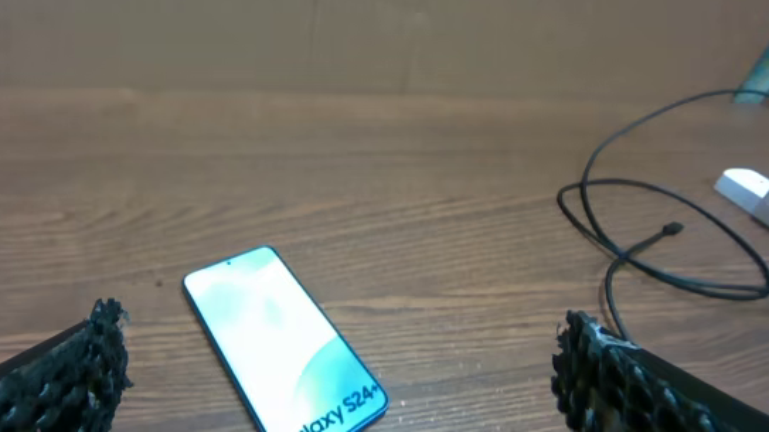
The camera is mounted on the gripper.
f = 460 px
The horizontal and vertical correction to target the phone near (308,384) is 0.9 inches to the left and 6.5 inches down.
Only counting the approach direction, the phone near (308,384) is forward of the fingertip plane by 5.0 inches.
